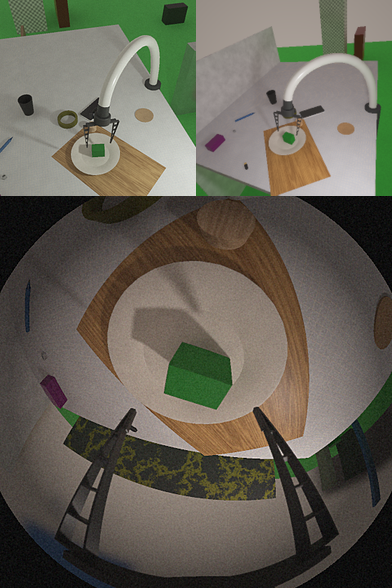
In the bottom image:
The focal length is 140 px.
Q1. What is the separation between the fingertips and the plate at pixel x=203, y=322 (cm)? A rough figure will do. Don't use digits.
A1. eight centimetres

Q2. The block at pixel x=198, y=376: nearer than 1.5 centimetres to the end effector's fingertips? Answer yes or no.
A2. no

